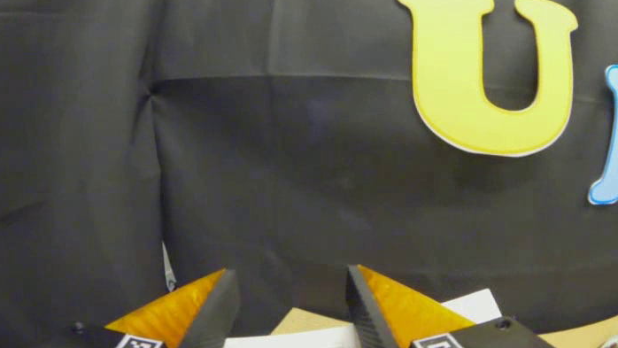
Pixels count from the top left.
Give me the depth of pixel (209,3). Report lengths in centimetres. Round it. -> 50 cm
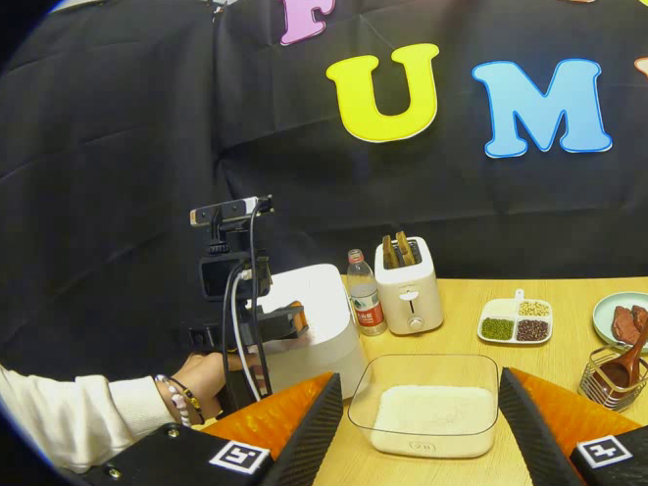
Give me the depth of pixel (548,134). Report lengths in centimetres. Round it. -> 60 cm
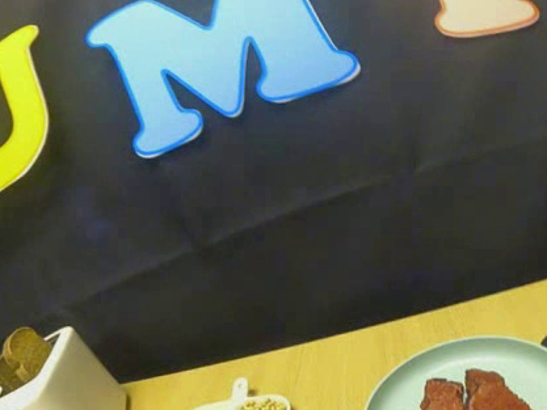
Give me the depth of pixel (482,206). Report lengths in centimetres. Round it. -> 56 cm
